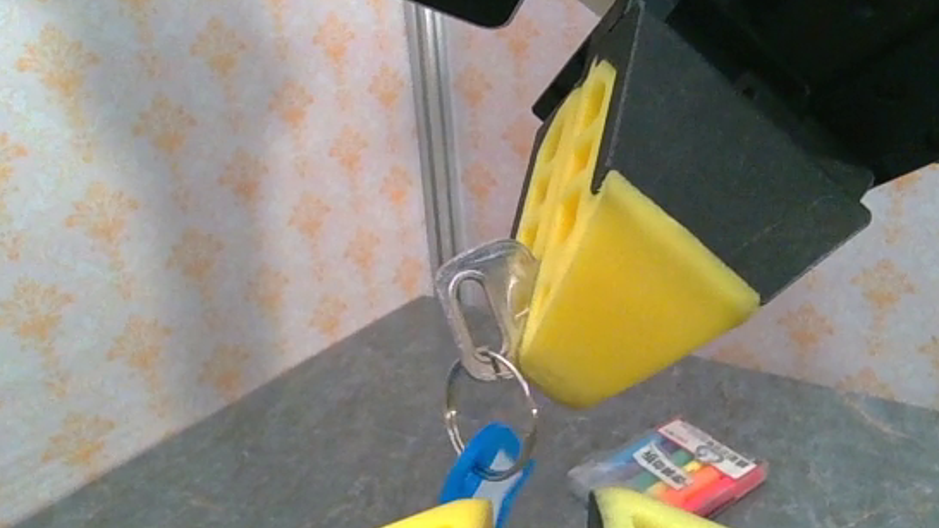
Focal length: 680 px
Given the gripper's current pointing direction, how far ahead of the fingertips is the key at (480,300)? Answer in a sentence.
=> The fingertips would come level with the key at (480,300) after a forward move of 38 millimeters.
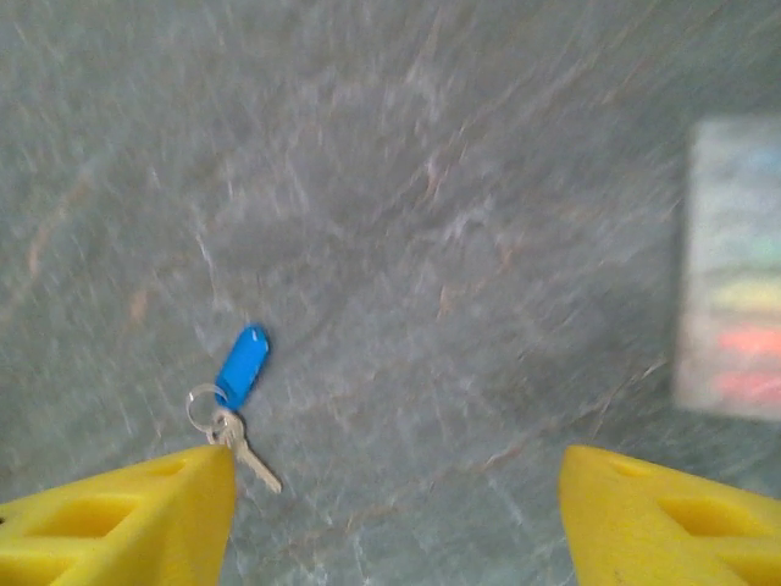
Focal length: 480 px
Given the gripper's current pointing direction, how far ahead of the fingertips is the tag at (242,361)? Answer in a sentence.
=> The fingertips would come level with the tag at (242,361) after a forward move of 136 millimeters.
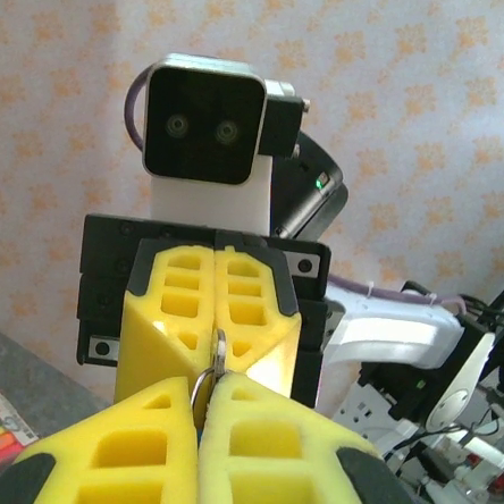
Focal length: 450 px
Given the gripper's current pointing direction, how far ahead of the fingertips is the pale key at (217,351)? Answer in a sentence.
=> The fingertips would come level with the pale key at (217,351) after a forward move of 10 millimeters.
